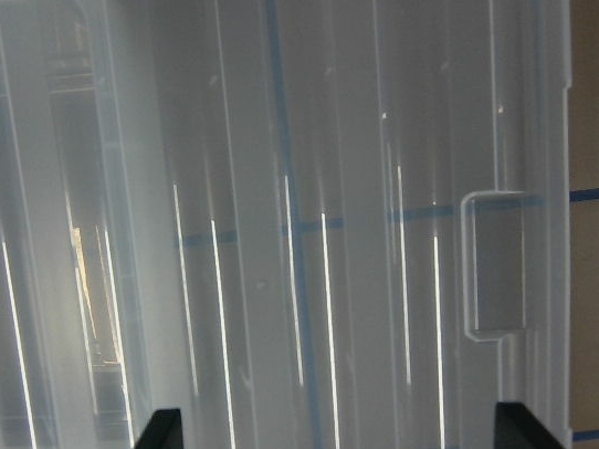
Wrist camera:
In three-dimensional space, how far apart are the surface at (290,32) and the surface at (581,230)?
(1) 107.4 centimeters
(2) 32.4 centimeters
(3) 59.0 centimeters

2

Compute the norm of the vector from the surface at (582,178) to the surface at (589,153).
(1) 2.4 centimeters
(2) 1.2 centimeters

1

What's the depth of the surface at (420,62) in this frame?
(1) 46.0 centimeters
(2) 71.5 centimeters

1

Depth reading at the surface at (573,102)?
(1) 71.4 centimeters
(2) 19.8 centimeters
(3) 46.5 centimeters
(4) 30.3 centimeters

3

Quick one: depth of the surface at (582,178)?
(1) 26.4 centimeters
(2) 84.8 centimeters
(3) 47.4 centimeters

3

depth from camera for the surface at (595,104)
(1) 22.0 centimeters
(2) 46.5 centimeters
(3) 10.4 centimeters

2

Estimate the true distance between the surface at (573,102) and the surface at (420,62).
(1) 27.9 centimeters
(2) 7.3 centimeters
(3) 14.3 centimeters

3

